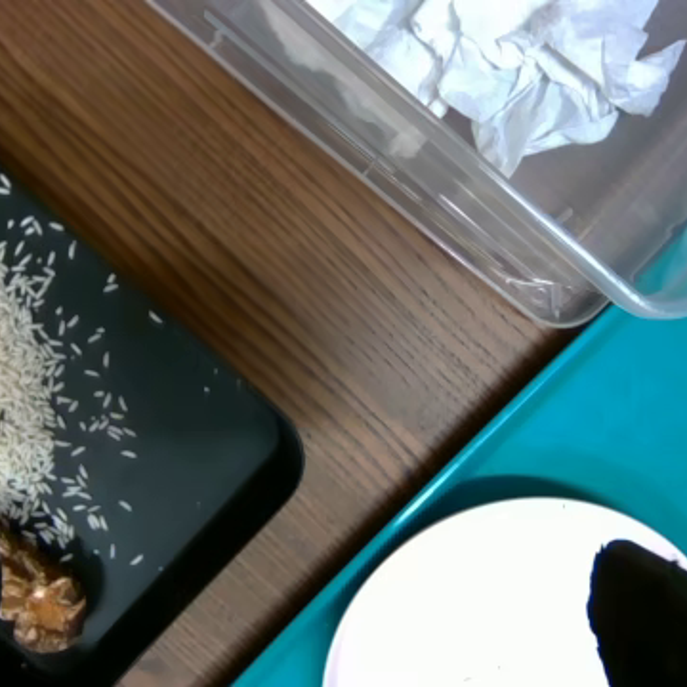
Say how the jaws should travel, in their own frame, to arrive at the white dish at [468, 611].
81 mm right, 169 mm down, 137 mm forward
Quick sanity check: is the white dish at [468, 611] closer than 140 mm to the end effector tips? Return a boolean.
false
